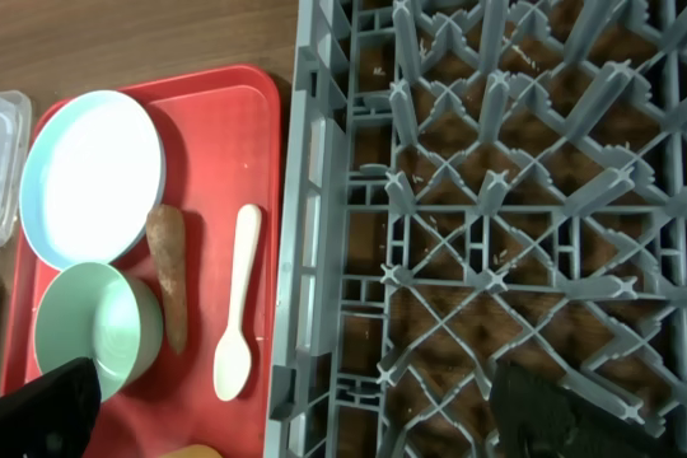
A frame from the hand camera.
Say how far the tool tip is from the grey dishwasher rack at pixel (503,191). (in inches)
~7 inches
